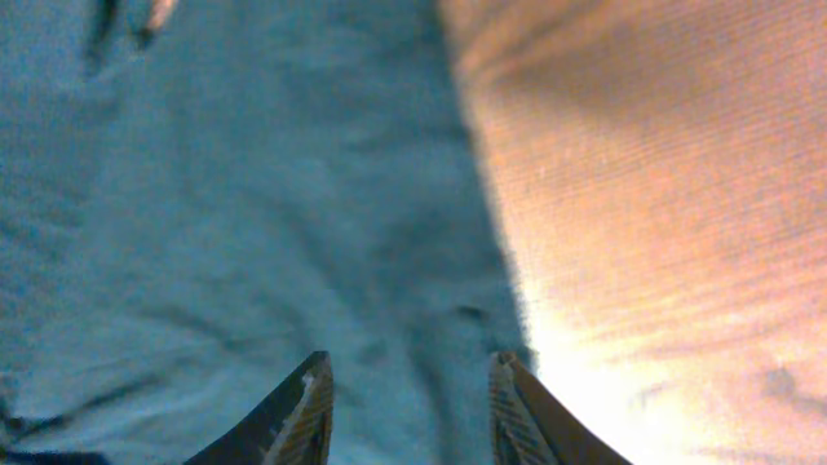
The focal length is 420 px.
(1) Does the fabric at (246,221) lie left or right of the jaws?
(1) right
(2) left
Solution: (2)
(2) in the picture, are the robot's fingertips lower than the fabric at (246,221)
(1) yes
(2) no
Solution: (1)
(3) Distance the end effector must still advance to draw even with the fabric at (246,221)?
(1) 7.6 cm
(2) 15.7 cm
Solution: (2)
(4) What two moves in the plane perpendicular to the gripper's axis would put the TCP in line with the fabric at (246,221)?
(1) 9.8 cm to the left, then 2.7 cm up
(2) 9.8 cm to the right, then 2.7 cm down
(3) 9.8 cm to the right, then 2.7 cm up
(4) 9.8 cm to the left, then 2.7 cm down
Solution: (4)
